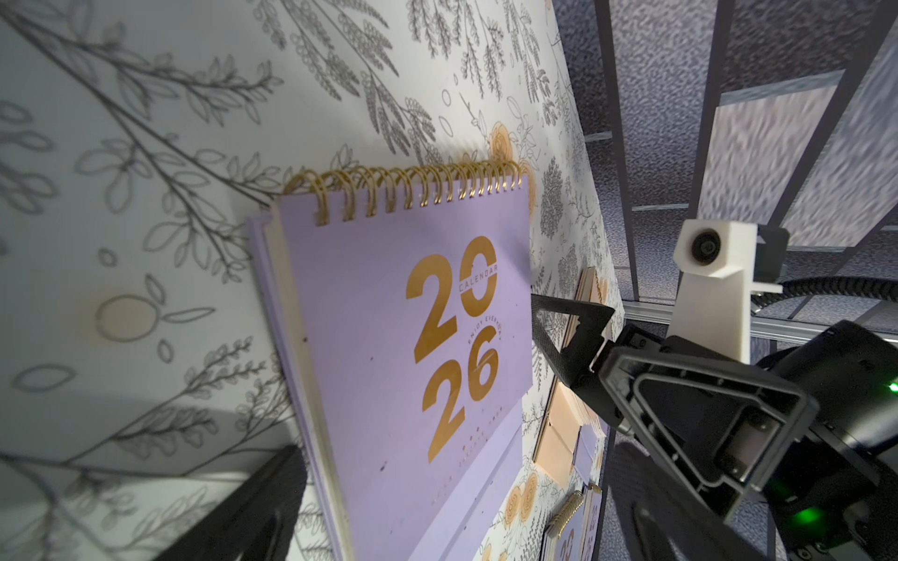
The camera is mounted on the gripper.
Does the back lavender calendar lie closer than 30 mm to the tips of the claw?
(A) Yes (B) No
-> B
